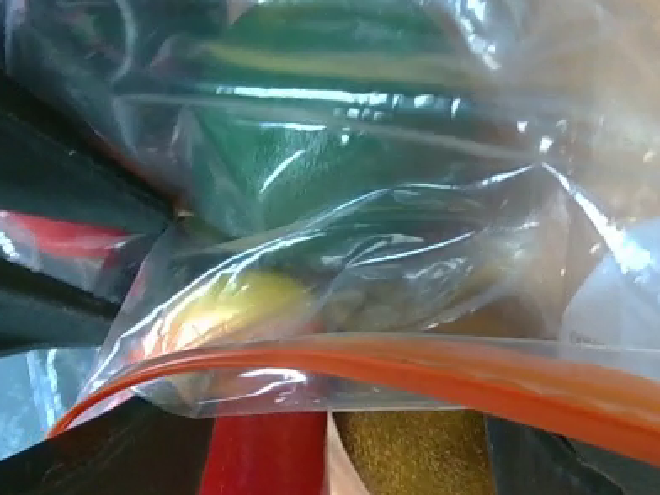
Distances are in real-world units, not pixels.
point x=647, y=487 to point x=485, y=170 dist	10 cm
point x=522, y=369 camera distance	11 cm
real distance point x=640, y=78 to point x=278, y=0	9 cm
